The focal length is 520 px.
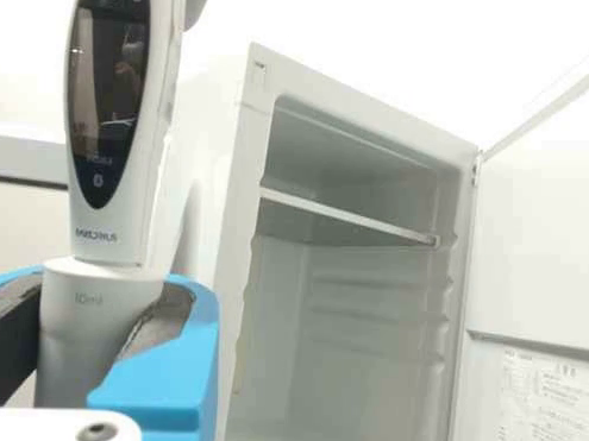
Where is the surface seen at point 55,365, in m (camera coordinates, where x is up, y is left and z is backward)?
(-0.032, 0.052, -0.110)

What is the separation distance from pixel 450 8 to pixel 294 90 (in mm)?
428

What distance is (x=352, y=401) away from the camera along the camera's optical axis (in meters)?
0.669

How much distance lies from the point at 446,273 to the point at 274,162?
0.252 m

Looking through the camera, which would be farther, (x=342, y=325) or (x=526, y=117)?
(x=342, y=325)

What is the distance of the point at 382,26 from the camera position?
34.41 inches

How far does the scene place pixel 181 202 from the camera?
49.4cm

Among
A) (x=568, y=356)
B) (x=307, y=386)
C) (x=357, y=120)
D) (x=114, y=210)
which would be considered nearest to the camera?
(x=114, y=210)

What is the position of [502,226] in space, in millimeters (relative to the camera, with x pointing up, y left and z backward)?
(-7, -216, -555)

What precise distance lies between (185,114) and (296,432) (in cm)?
45.4

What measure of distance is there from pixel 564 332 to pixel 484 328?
0.398 ft

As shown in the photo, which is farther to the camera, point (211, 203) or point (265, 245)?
point (265, 245)

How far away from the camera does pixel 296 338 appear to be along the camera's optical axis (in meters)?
0.770

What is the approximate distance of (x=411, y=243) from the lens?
24.69 inches

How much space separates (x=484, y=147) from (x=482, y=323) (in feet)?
0.663

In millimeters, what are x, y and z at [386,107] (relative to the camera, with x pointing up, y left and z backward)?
(115, -92, -539)

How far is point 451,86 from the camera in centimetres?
75.6

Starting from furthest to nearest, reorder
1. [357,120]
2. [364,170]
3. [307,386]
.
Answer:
[307,386] → [364,170] → [357,120]

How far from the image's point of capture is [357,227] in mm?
576

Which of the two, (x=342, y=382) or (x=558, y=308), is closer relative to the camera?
(x=558, y=308)

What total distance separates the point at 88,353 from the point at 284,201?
38.1cm

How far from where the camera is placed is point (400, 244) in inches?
25.54

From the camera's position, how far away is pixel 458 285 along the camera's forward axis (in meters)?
0.605
